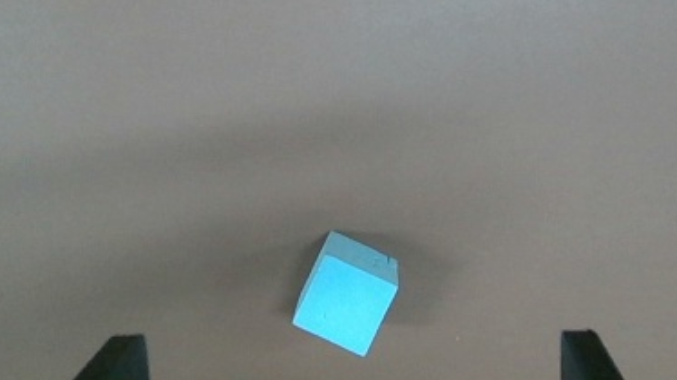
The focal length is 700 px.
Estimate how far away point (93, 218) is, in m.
0.557
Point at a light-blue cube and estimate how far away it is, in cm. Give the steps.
Location: (352, 286)
Endpoints: (327, 338), (369, 248)
Apparent span = √((369 − 327)² + (338 − 248)²) = 99 px
True span ≈ 7.3 cm
Distance = focal length × true span ÷ apparent span = 700 × 7.3 ÷ 99 = 51.6 cm
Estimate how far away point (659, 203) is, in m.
0.563
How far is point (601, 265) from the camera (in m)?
0.567
